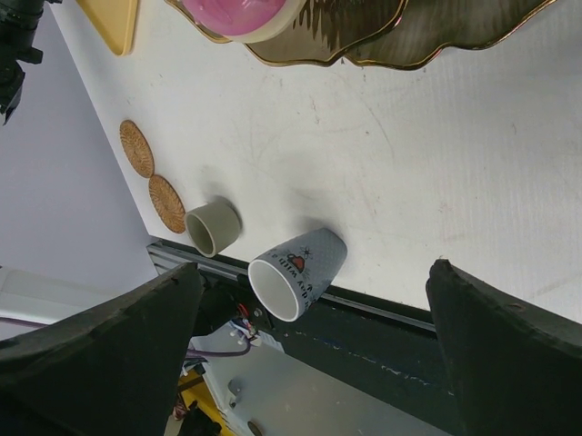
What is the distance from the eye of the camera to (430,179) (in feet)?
0.993

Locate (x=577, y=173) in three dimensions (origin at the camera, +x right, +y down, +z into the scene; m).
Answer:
(0.176, -0.027, 0.228)

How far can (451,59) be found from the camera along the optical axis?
0.833ft

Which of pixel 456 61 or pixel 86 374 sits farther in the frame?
pixel 456 61

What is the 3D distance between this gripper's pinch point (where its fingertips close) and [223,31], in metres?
0.108

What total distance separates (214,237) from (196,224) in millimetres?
46

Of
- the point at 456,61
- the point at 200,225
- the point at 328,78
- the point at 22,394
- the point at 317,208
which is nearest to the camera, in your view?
the point at 22,394

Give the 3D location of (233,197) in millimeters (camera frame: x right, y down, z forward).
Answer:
(-75, -27, 522)

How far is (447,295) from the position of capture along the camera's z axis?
12.3 centimetres

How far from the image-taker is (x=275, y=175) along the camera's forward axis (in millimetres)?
439

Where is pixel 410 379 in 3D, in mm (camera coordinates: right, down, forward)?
(133, 179, 425)

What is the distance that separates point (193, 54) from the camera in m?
0.453

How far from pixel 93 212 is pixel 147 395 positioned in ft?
2.560

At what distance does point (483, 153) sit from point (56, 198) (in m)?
0.752

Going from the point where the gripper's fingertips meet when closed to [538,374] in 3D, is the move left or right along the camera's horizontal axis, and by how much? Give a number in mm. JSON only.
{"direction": "right", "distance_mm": 39}

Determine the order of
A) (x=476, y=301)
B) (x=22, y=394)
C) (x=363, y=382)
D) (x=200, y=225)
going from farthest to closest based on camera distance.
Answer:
(x=200, y=225) → (x=363, y=382) → (x=476, y=301) → (x=22, y=394)

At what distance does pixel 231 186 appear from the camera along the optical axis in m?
0.513

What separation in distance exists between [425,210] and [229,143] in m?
0.256

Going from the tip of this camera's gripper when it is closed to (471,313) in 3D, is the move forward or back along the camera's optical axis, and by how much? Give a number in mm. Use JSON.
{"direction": "back", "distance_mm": 45}

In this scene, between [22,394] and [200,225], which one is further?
[200,225]

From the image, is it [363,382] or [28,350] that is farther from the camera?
[363,382]

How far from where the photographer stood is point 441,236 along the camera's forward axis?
317 mm

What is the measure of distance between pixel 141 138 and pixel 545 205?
1.888 ft

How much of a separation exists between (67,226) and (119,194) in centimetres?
11.1

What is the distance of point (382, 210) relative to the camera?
350 millimetres

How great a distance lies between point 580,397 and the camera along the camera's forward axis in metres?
0.060

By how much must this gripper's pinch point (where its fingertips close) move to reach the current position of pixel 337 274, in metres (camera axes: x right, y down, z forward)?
(0.044, 0.044, 0.284)
